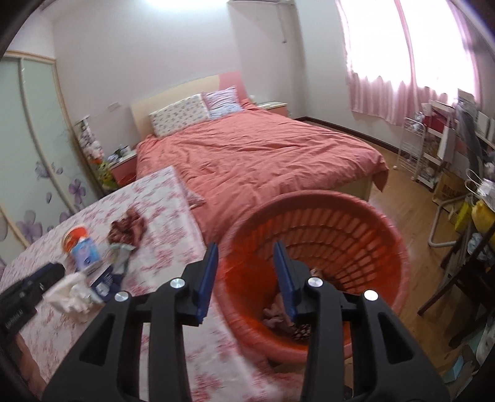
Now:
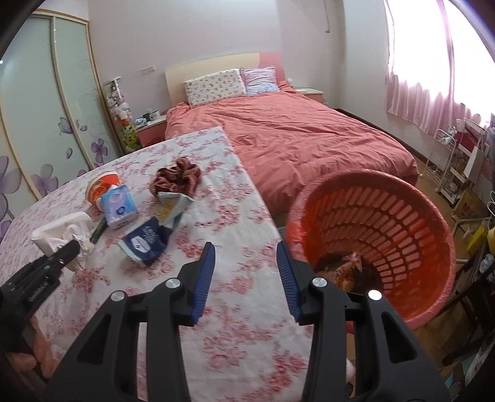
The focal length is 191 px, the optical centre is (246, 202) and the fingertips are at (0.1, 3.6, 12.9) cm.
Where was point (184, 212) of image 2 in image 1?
[133, 259]
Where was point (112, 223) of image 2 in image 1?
[84, 271]
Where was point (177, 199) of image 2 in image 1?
[119, 251]
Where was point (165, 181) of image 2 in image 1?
[117, 233]
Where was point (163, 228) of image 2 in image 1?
[113, 275]
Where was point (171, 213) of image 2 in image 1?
[116, 262]
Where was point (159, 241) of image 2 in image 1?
[114, 284]
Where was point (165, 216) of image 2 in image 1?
[114, 265]
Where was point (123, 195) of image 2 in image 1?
[88, 247]
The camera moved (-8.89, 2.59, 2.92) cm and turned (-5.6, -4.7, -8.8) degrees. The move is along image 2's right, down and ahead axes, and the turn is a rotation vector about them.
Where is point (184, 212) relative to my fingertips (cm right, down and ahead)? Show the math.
Same point in image 1: (133, 259)
Lens distortion: too large to triangulate
Depth by eye ≈ 26.4 cm
Right of the camera ≈ -8.9 cm
Down from the camera ≈ 1.5 cm
Offset = (right, down, depth) − fingertips = (-8.9, 1.5, 26.4) − (0.1, 3.6, 12.9) = (-9.0, -2.1, 13.5) cm
Between the fingers? no
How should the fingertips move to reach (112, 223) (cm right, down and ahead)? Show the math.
Same point in image 1: (84, 271)
Lens distortion: too large to triangulate
Depth by eye ≈ 23.7 cm
Right of the camera ≈ -20.4 cm
Down from the camera ≈ 3.3 cm
Offset = (right, down, depth) − fingertips = (-20.4, 3.3, 23.7) − (0.1, 3.6, 12.9) = (-20.5, -0.3, 10.8) cm
Between the fingers? no
